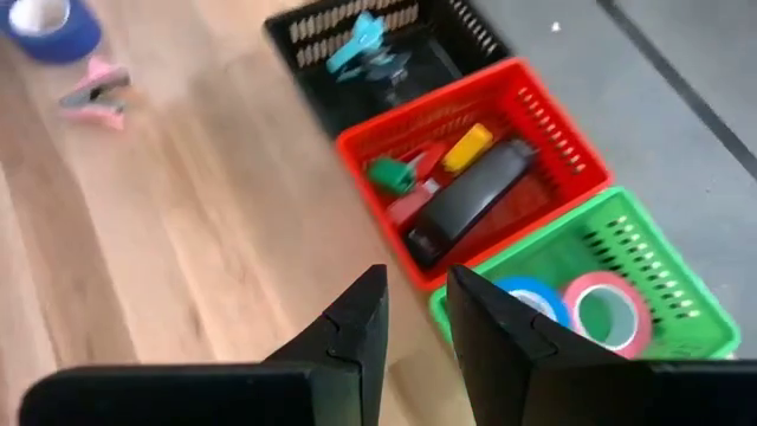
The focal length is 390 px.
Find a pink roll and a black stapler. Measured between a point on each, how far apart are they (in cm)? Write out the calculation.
Pink roll: at (606, 310), depth ≈ 26.3 cm
Black stapler: at (472, 200), depth ≈ 23.8 cm
Gap across the image ≈ 12.4 cm
Depth gap = 26.3 - 23.8 = 2.5 cm
Distance = √(gap across the image² + depth gap²) = √(12.4² + 2.5²) = 12.6 cm
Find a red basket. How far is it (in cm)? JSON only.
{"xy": [556, 123], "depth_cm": 26.8}
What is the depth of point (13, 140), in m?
0.29
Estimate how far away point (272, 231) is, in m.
0.28
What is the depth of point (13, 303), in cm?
25.1
